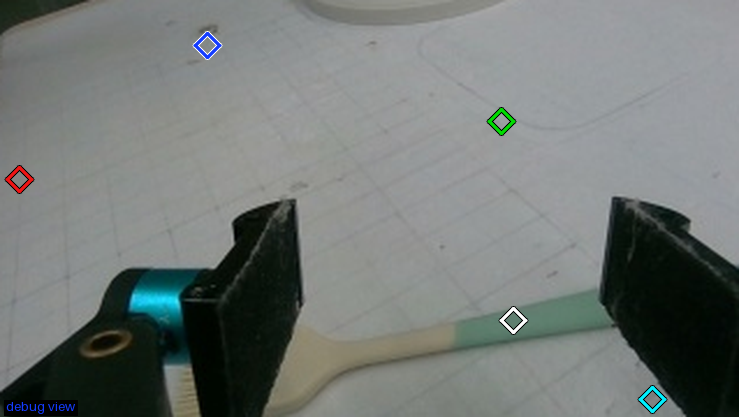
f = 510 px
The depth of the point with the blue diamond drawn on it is 15.7 in.
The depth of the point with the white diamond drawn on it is 6.6 in.
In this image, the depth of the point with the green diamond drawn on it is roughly 10.1 in.
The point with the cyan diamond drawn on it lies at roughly 5.7 in from the camera.
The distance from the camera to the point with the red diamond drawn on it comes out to 12.1 in.
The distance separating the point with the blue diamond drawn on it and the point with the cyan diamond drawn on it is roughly 14.9 in.
